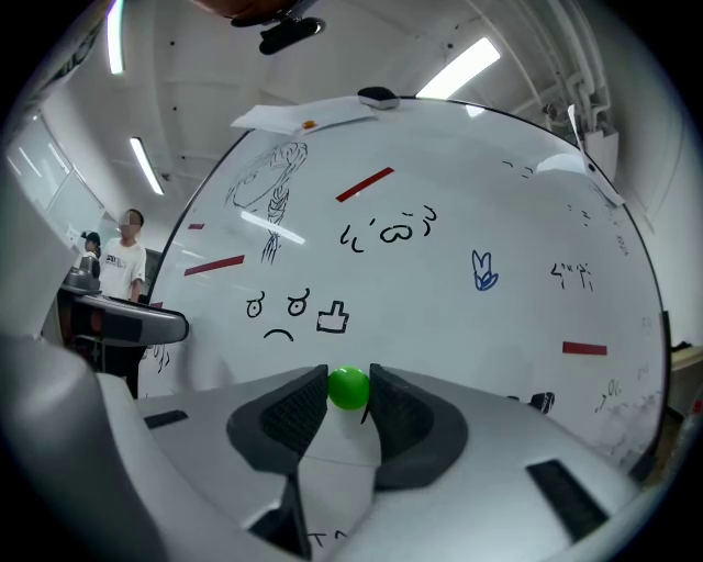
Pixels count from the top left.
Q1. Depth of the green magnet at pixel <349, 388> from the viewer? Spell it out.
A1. ten centimetres

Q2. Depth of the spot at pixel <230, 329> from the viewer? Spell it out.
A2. fourteen centimetres

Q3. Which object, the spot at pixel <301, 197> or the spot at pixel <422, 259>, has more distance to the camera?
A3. the spot at pixel <301, 197>

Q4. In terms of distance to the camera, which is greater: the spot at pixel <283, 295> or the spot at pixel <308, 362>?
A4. the spot at pixel <283, 295>

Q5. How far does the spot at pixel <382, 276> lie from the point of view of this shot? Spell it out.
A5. thirteen centimetres

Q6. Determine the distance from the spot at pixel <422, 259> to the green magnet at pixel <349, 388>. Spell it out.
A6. eleven centimetres

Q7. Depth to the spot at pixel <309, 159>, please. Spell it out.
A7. twenty-two centimetres

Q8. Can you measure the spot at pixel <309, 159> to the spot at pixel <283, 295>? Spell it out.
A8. twenty-one centimetres

